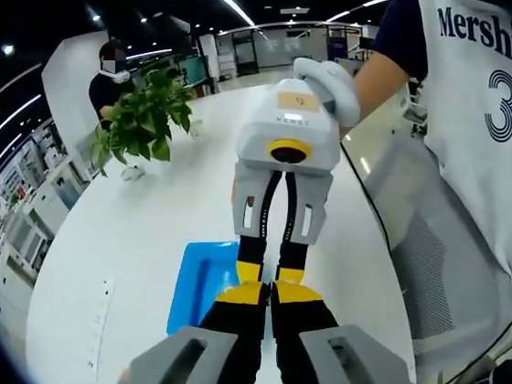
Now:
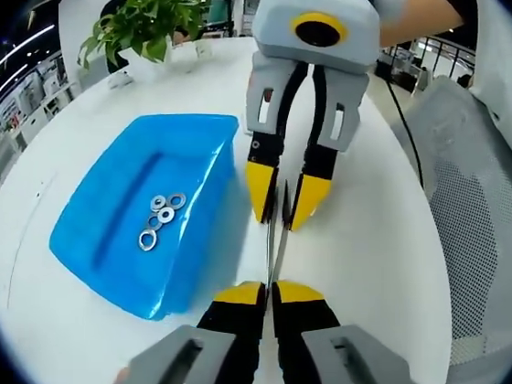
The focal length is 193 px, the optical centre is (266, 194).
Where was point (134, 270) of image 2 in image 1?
hidden
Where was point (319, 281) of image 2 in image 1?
hidden
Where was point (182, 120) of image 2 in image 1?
[220, 245]
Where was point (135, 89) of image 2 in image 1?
[152, 185]
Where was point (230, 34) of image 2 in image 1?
[212, 86]
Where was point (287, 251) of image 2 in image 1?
hidden
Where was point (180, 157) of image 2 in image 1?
[222, 262]
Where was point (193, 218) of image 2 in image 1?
hidden
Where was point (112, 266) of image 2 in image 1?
hidden
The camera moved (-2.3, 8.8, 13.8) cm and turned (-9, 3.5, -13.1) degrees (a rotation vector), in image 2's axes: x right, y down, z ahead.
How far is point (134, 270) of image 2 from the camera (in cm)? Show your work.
In image 1: hidden, so can't triangulate
Depth ≈ 11.8 cm
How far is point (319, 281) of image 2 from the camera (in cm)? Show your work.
In image 1: hidden, so can't triangulate
Depth ≈ 12.8 cm
